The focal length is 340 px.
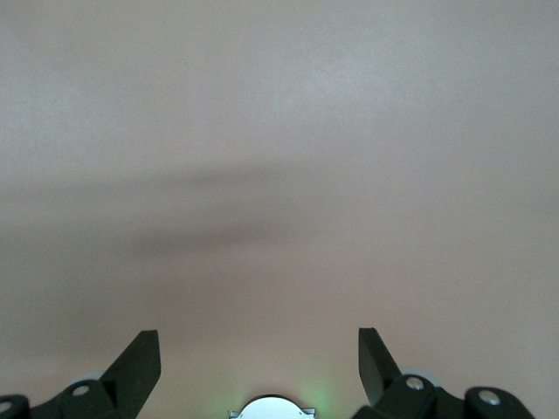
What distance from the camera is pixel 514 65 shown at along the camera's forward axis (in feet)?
1.756

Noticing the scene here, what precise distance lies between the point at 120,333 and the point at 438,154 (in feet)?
2.300

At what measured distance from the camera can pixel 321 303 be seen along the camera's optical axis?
65.8 cm

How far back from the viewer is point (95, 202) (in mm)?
612

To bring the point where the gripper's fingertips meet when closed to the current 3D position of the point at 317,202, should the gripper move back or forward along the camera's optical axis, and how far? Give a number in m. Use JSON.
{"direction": "forward", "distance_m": 0.440}

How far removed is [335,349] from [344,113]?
1.519 ft

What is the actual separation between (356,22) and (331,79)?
3.65 inches

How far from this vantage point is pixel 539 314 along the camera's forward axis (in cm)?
65.3

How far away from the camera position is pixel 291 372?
2.312 ft

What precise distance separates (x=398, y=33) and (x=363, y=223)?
316 mm

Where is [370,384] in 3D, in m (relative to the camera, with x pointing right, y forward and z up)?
(0.033, 0.125, -0.065)

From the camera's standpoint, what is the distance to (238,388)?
2.356ft

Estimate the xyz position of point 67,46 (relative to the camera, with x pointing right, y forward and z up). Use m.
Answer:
(-0.346, 0.541, 0.266)

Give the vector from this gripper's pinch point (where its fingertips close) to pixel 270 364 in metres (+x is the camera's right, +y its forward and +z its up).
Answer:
(-0.013, 0.536, -0.260)

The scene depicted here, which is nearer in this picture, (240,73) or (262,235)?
(240,73)

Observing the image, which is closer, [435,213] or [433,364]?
[435,213]

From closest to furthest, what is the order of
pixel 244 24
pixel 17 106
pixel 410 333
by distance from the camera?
pixel 244 24, pixel 17 106, pixel 410 333

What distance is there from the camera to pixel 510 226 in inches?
23.87

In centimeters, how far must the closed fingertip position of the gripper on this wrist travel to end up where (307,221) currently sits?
45.6

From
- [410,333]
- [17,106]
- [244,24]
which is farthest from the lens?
[410,333]

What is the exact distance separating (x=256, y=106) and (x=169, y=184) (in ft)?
0.676

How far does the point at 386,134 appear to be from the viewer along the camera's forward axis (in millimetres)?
569

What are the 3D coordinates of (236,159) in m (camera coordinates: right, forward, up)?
(-0.079, 0.586, 0.089)

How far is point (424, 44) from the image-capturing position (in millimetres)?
530

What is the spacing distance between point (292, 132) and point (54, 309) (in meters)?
0.590

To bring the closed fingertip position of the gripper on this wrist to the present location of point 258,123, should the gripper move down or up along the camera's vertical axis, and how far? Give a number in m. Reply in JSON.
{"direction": "up", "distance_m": 0.207}
